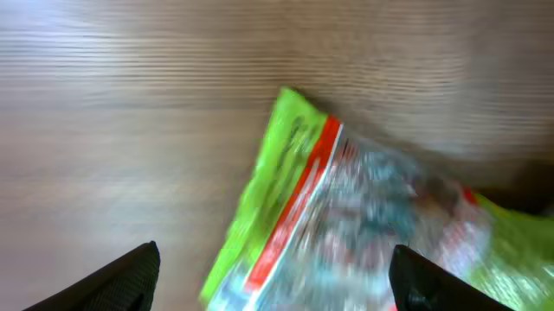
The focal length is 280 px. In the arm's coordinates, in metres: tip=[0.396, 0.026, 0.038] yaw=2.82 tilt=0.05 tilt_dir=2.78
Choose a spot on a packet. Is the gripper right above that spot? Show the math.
Packet: at (343, 199)
Going straight down, the gripper lands at: (270, 198)
Offset right in the image ~ 0.033 m
Offset up in the image ~ 0.000 m
Image right, in the arm's axes = (cos(yaw), sin(yaw)) = (cos(2.82), sin(2.82)) = (-0.949, 0.316)
Image up, in the arm's axes = (-sin(yaw), cos(yaw)) = (-0.316, -0.949)
Move = offset right * image right + offset up * image up = 0.033 * (-0.949, 0.316) + 0.000 * (-0.316, -0.949) = (-0.031, 0.010) m
New position = tip + move = (0.396, 0.026) + (-0.031, 0.010) = (0.365, 0.036) m
Length of the move = sqrt((-0.031)**2 + 0.010**2) = 0.033 m
Lined up (within 0.02 m)? 0.033 >= 0.02, so no
